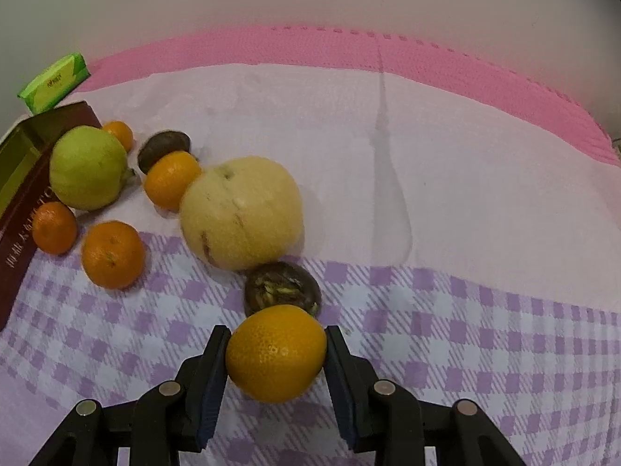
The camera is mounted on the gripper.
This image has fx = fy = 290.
<question>How wide is the large pale pomelo at pixel x=242, y=212, for grasping purposes?</question>
<answer>I'd put it at 60 mm.</answer>
<question>I'd like the distance from the camera to the large pale pomelo at pixel x=242, y=212.</question>
<answer>Approximately 126 mm.</answer>
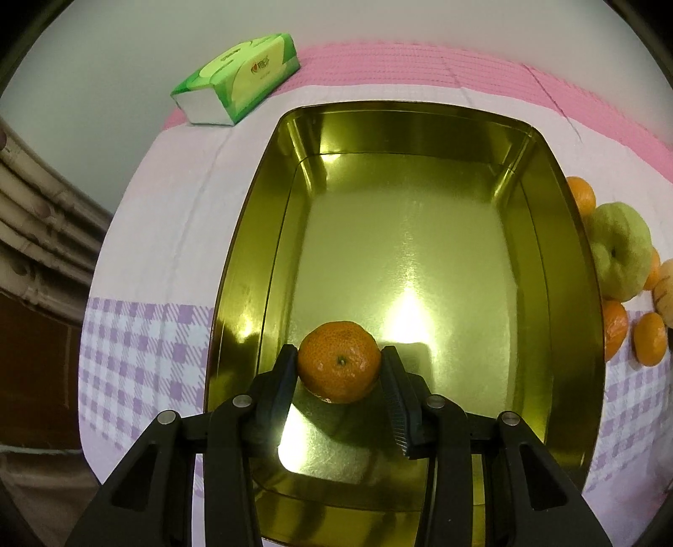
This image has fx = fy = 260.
<question>How wide is the tangerine at pixel x=340, y=356, for grasping purposes?</question>
<answer>I'd put it at 36 mm.</answer>
<question>I'd like the distance from the camera to the green tissue pack.</question>
<answer>Approximately 187 mm.</answer>
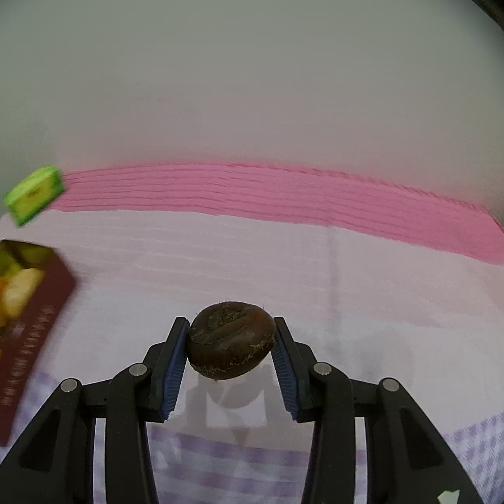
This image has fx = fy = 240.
<question>How wide is the dark round fruit at pixel x=231, y=335, for grasping purposes?</question>
<answer>I'd put it at 36 mm.</answer>
<question>I'd like the distance from the camera to the green tissue pack.</question>
<answer>Approximately 349 mm.</answer>
